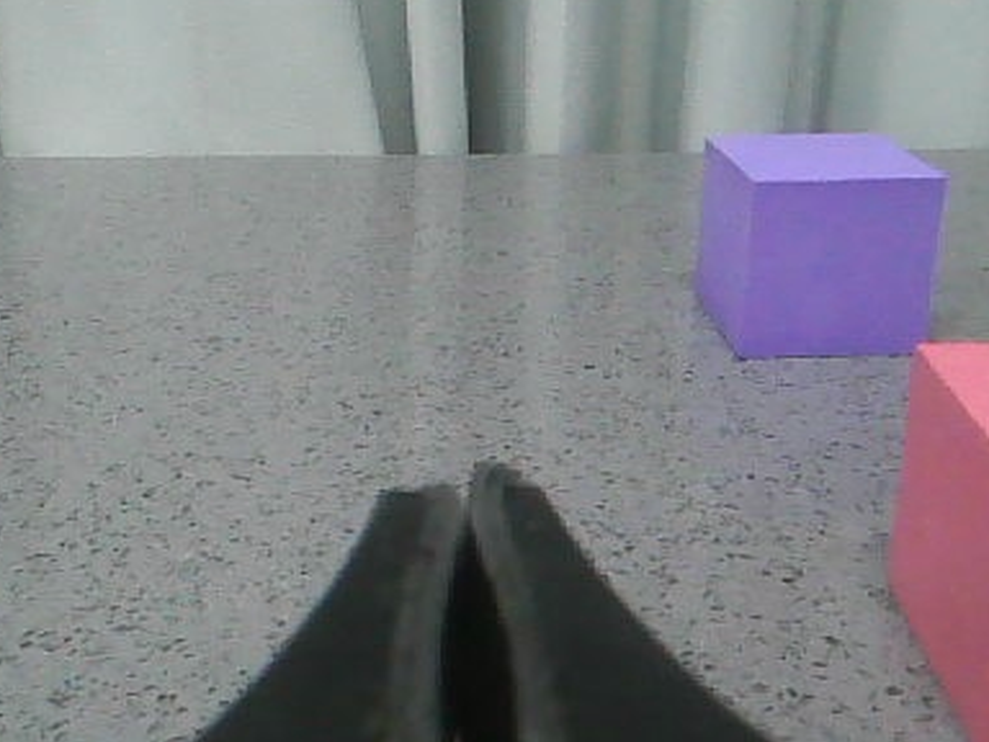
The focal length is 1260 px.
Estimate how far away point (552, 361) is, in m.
0.406
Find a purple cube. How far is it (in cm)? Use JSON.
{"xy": [820, 220], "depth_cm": 39.2}
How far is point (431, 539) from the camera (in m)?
0.104
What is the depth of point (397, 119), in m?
0.671
